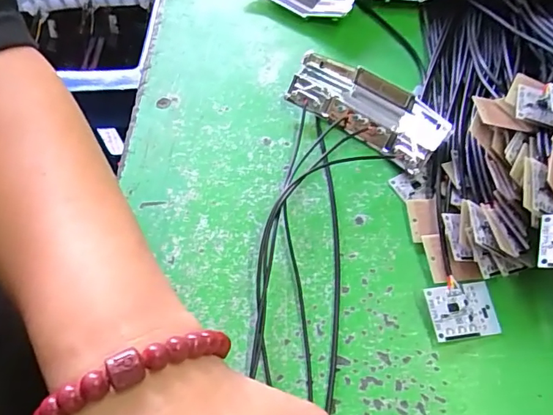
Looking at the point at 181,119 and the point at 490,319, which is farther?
the point at 181,119

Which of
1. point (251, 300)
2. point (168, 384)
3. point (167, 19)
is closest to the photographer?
point (168, 384)

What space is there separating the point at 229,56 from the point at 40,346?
0.802 feet

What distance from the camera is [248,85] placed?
1.047 ft

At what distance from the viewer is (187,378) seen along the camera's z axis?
0.487 feet

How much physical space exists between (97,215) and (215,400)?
81 mm

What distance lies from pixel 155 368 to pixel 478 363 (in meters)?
0.149

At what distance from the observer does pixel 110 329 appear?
5.86 inches

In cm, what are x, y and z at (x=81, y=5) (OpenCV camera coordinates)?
(-40.9, -42.3, 99.4)

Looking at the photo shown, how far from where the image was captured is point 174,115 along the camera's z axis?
0.311m

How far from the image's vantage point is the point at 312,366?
0.220 metres

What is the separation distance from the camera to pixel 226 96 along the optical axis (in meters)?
0.315

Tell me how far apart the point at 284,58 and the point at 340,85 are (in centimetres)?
6.0

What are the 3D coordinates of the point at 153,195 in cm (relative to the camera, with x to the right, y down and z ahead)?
(-7.2, -0.7, 27.7)

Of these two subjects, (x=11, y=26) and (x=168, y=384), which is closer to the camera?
(x=168, y=384)

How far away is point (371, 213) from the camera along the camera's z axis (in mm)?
260

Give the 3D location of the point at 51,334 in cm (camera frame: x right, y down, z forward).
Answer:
(-7.0, 4.0, 14.8)

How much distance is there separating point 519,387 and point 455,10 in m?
0.246

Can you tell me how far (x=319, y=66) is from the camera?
0.966ft

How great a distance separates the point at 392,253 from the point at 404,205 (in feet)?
0.095

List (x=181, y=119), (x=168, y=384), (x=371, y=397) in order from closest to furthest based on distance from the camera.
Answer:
(x=168, y=384) < (x=371, y=397) < (x=181, y=119)

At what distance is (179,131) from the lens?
30.3 centimetres
